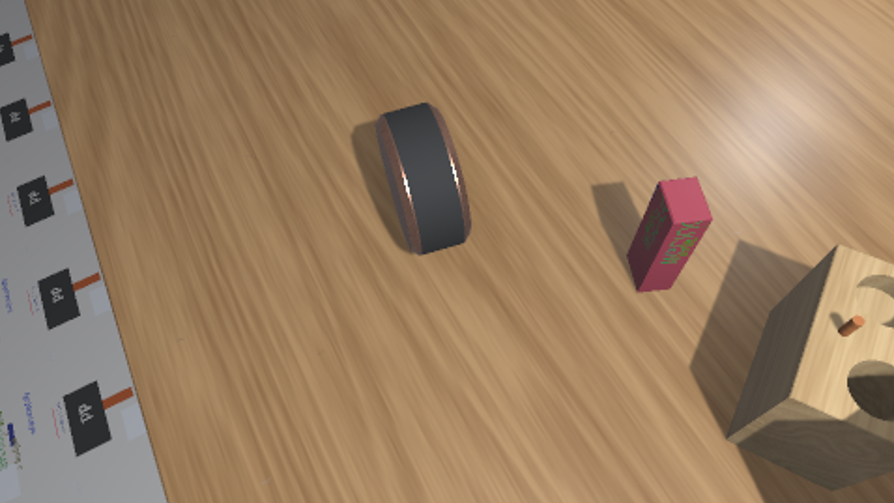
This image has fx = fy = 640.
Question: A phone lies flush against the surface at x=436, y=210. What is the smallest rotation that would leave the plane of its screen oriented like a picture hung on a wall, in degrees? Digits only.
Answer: 30

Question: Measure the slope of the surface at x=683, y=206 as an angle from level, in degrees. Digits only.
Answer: 0

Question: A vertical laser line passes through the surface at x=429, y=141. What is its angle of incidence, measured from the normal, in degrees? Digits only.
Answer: 9

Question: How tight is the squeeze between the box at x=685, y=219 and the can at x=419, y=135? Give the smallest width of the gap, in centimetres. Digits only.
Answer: 9.3

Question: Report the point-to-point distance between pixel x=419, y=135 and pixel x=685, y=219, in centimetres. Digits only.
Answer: 13.8

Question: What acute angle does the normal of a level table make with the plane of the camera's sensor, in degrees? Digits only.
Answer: 61

